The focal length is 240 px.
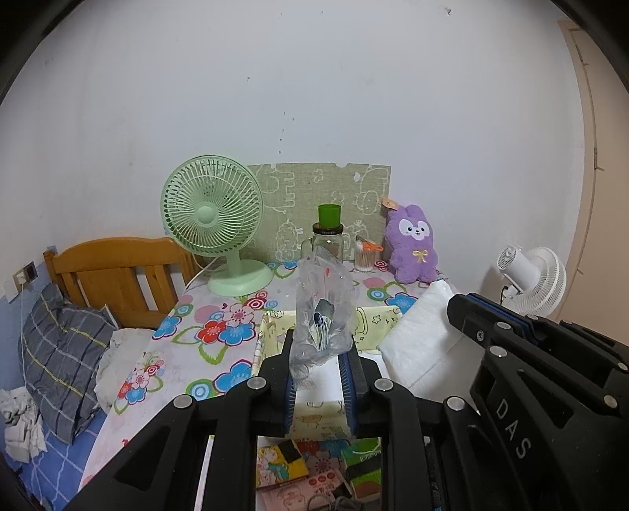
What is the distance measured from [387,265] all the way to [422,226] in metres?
0.155

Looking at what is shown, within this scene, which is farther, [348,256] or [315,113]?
[348,256]

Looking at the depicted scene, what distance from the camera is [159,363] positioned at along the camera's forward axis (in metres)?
0.342

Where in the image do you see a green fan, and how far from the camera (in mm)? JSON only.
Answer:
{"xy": [214, 220], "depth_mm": 418}

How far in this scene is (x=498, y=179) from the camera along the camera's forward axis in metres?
0.602

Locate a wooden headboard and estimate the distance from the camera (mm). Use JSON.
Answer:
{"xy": [118, 267], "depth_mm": 650}

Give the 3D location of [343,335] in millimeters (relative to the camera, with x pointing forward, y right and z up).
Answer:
(99, 11, -26)

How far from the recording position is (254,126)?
1.737ft

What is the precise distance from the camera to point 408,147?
22.41 inches

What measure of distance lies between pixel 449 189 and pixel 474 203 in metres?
0.115

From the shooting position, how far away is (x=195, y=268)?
2.173ft

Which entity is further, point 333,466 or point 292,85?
point 292,85

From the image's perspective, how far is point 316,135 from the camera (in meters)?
0.552

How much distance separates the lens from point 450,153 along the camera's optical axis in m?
0.573

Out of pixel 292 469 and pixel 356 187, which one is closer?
pixel 292 469

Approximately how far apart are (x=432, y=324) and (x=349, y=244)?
0.573 meters

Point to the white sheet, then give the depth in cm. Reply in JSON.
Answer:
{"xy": [417, 334], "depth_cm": 14.0}

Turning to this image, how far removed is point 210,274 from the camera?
2.085 ft

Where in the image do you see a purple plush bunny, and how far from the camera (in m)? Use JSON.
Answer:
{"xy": [413, 244], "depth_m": 0.574}

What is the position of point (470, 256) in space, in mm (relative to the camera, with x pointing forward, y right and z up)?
(732, 544, 65)

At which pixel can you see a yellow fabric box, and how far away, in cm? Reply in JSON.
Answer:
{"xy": [271, 326], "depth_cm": 32.6}

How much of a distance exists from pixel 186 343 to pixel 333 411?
0.326 meters

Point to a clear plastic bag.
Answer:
[322,307]
